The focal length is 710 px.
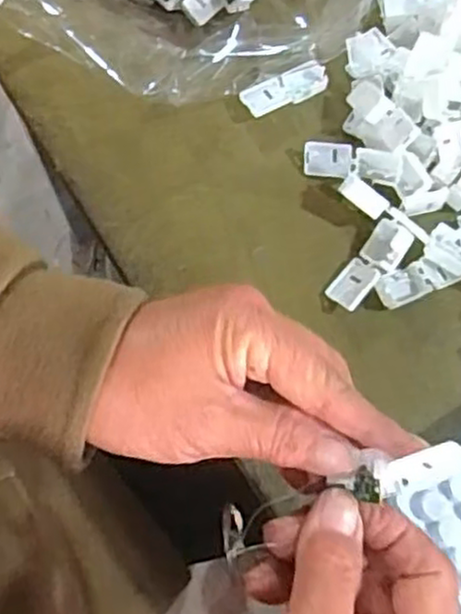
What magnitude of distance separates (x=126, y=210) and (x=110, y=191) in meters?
0.014

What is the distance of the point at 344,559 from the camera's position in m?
0.270

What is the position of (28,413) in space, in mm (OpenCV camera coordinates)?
(-74, 37, 273)

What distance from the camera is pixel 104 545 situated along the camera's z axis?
0.465m

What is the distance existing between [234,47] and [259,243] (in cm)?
12.3

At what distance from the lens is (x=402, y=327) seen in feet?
1.278

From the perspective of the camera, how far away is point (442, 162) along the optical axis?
393mm

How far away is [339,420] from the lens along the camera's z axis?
0.908 ft

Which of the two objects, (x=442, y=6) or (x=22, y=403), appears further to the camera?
(x=442, y=6)

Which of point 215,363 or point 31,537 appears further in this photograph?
point 31,537

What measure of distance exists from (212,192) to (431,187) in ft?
0.402

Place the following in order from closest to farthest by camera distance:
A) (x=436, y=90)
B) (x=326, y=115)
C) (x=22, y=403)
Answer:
(x=22, y=403) < (x=436, y=90) < (x=326, y=115)

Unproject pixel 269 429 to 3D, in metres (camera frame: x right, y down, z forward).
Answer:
(0.014, 0.043, 0.278)

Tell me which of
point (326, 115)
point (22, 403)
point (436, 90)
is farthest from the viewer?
point (326, 115)

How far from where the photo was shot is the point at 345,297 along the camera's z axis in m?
0.386

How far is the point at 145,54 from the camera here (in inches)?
16.02

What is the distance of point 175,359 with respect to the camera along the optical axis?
10.66 inches

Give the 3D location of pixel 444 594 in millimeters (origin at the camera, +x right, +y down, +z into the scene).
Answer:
(73, 95, 269)

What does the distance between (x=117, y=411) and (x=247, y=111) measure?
0.708 feet

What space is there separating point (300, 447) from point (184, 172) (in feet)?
0.602

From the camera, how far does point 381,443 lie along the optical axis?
0.275 m

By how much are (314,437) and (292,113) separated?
0.696 feet

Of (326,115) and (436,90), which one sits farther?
(326,115)
